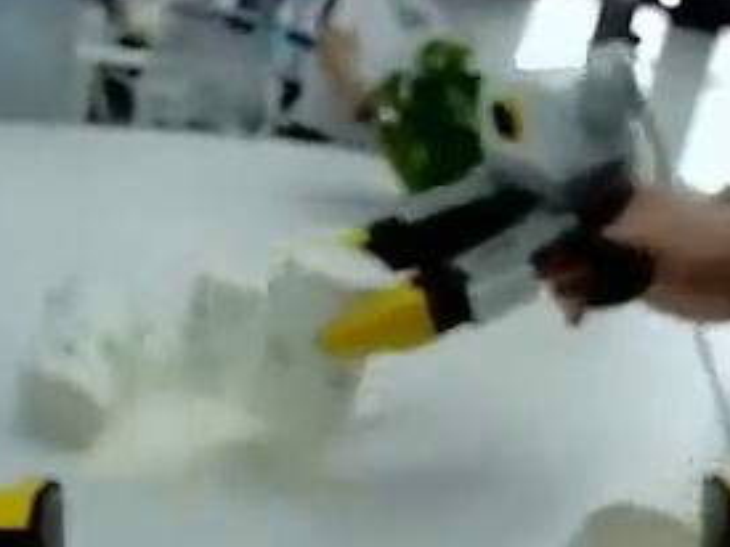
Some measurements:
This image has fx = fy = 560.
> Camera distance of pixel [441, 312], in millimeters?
Around 251 millimeters.
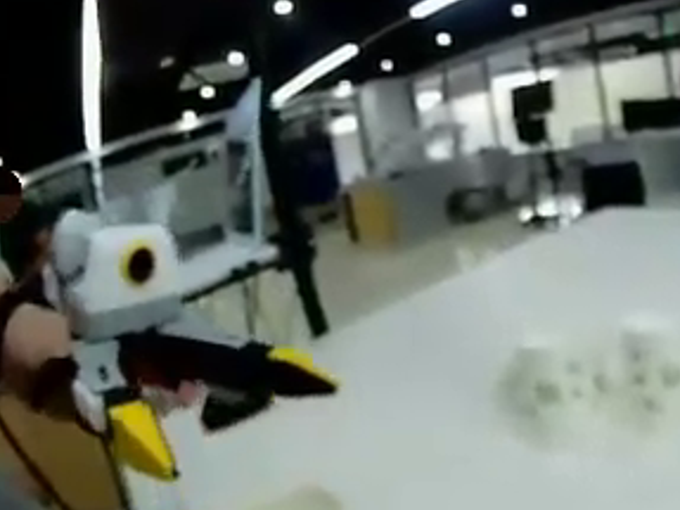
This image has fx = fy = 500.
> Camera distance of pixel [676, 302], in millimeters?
Around 511 millimeters.
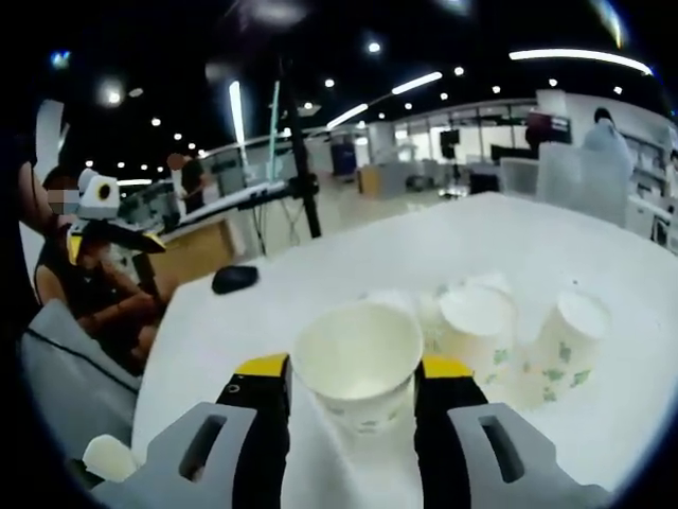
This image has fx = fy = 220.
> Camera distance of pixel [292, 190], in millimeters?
Around 554 millimeters.
